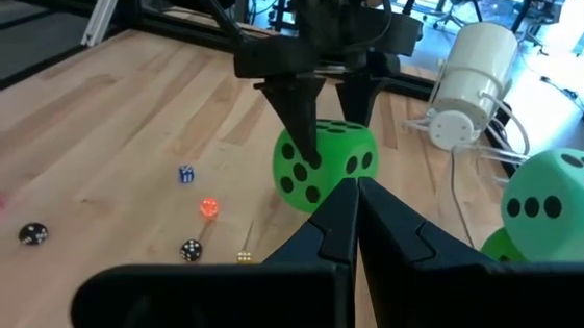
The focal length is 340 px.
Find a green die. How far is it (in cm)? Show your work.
Pixel: (306, 182)
Endpoints: (276, 183), (369, 130)
Size in the image = √((369 - 276)² + (183 - 130)²) = 107 px
True size ≈ 10.3 cm
Depth = focal length × true size / size in the image = 340 × 10.3 / 107 = 32.7 cm
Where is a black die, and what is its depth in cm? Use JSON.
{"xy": [191, 249], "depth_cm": 30.2}
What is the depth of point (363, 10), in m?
0.28
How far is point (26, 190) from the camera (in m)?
0.33
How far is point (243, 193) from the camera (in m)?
0.39
